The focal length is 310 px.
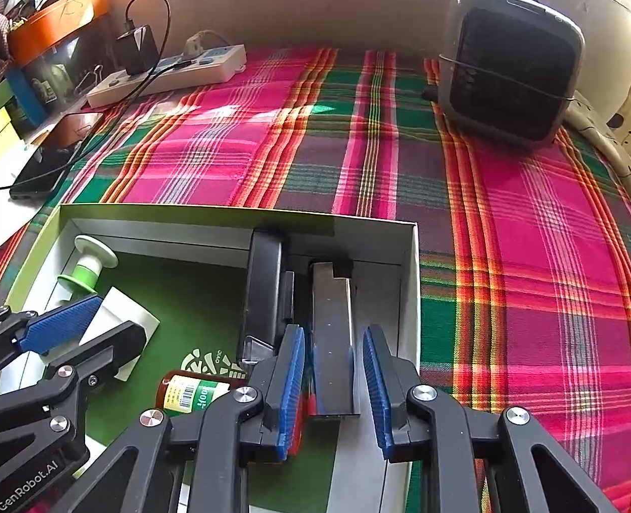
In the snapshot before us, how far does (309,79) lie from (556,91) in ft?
0.807

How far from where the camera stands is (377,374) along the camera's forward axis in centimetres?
8.5

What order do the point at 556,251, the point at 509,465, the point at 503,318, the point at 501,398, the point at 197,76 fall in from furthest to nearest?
the point at 197,76
the point at 556,251
the point at 503,318
the point at 501,398
the point at 509,465

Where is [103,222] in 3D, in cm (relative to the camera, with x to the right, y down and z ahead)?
(-14.5, -2.3, 17.5)

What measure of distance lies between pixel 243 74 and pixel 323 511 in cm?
40.5

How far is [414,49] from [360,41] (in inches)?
3.00

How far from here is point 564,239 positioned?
0.545 ft

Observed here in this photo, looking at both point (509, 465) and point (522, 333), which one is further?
point (522, 333)

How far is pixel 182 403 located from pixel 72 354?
0.177 feet

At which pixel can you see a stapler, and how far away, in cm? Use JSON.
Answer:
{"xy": [264, 291], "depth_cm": 12.8}

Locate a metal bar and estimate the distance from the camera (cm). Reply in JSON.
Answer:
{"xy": [333, 336], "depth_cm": 13.0}

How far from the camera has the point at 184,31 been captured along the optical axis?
397 mm

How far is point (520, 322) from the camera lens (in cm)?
13.9

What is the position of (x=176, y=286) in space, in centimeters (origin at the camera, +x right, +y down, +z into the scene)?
(-7.9, 1.7, 16.3)

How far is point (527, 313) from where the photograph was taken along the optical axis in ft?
0.463

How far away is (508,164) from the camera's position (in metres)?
0.209

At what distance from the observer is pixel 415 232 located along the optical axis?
129 millimetres

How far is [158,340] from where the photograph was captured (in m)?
0.146

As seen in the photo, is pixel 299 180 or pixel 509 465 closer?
pixel 509 465
